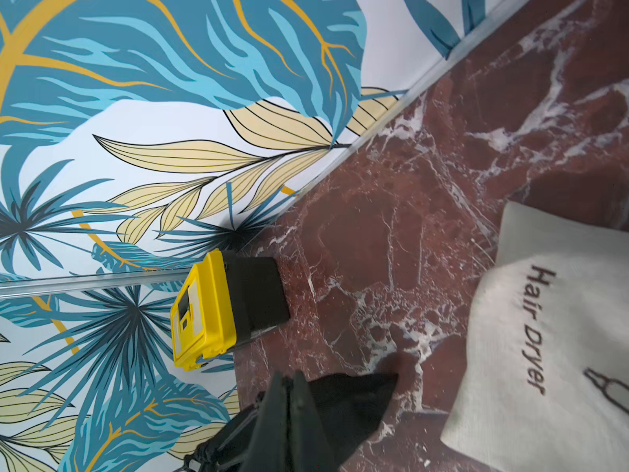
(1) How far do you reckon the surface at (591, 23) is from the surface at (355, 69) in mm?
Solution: 193 millimetres
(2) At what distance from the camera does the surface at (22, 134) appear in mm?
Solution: 268 millimetres
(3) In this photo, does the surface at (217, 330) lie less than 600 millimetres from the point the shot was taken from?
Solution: Yes
